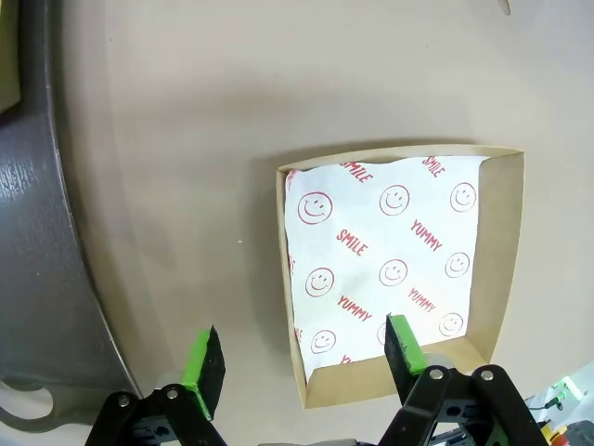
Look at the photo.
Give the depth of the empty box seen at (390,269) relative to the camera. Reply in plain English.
Measured from the camera, the empty box seen at (390,269) is 193 mm away.

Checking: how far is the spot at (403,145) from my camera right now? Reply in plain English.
The camera sees the spot at (403,145) at a depth of 171 mm.

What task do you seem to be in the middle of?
I seem to be getting ready to put something into an open, lined container.

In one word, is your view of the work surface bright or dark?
Bright

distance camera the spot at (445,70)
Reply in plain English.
The depth of the spot at (445,70) is 160 mm.

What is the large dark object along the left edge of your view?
A dark grey tray-like object with a handle opening

